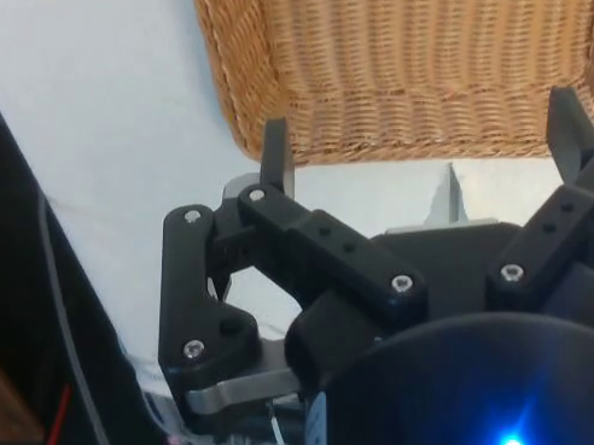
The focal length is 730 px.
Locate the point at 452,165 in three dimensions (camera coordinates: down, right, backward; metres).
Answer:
(-0.050, 0.136, -0.637)

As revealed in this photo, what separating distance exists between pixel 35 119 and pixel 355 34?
0.942ft

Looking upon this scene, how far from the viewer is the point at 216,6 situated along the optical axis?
481mm

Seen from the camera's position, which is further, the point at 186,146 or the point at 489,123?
the point at 186,146

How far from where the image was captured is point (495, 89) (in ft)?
1.844

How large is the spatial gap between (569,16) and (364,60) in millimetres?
149

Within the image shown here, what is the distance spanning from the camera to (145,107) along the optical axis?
2.031ft

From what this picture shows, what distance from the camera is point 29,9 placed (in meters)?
0.561

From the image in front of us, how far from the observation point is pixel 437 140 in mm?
556

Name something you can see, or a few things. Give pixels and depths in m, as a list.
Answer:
- wicker basket [423,42]: 0.539 m

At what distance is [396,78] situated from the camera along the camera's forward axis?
563 mm

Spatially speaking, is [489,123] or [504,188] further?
[504,188]

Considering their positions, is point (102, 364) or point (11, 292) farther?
point (11, 292)

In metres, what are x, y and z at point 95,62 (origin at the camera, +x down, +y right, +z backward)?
(-0.127, -0.158, -0.590)

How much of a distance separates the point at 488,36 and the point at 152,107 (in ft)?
0.906

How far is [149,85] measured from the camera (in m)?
0.603

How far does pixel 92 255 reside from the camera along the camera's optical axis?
75.7 centimetres

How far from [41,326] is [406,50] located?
84.1 centimetres
